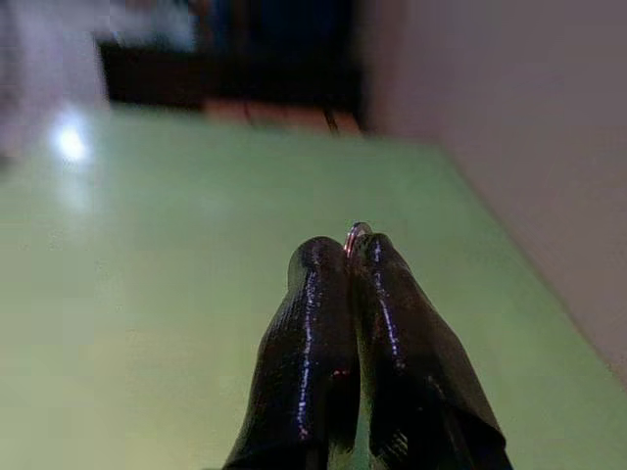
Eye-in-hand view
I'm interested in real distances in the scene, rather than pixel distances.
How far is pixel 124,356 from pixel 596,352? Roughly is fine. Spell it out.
twenty-nine centimetres
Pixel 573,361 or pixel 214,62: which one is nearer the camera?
pixel 573,361
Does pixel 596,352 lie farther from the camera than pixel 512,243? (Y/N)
N
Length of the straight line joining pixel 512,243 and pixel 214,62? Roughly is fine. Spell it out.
sixty-six centimetres
